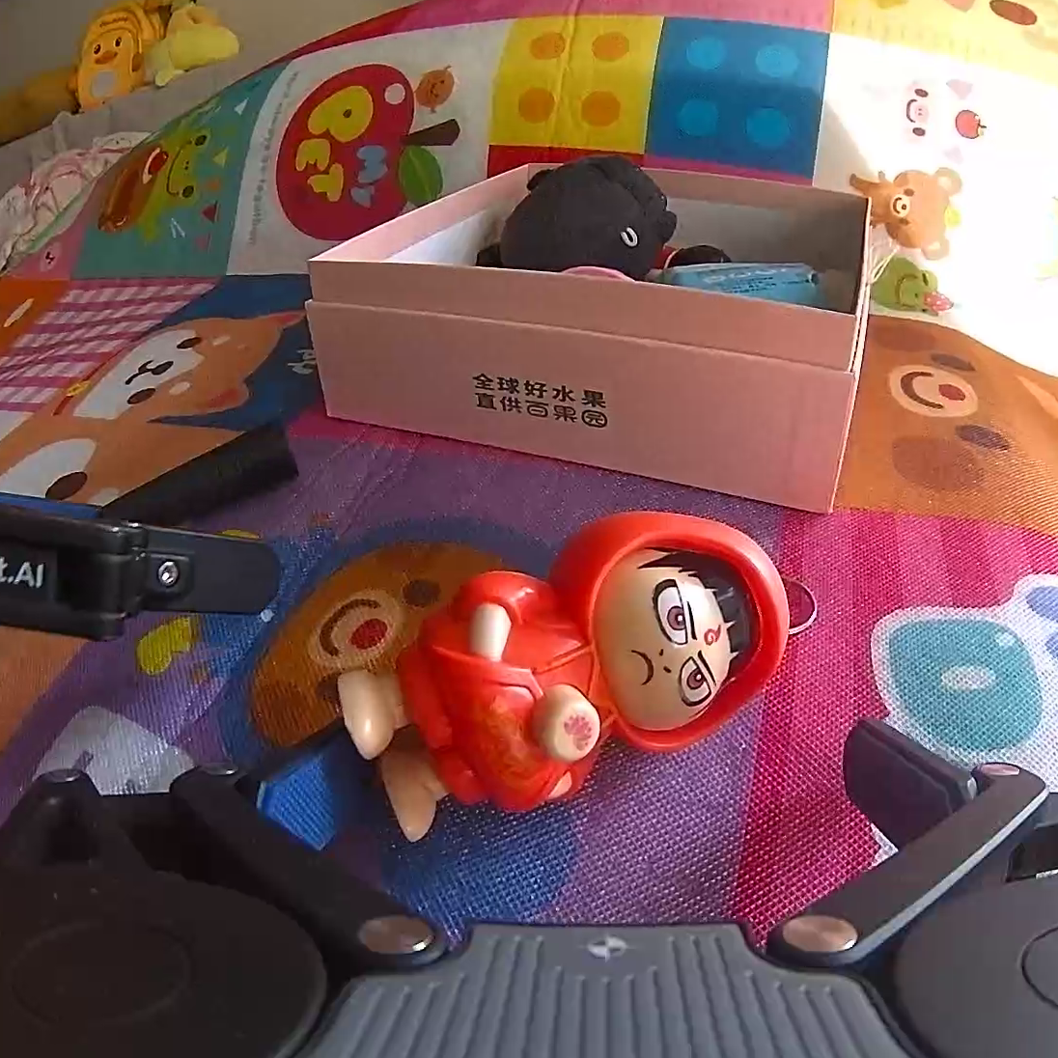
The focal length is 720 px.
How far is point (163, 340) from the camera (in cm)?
37.1
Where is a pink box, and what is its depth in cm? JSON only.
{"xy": [734, 395], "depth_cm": 21.1}
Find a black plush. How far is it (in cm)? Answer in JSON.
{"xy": [595, 211], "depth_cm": 30.4}
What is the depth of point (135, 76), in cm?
100.2
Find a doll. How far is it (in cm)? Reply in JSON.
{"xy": [658, 622], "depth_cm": 12.0}
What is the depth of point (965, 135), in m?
0.329
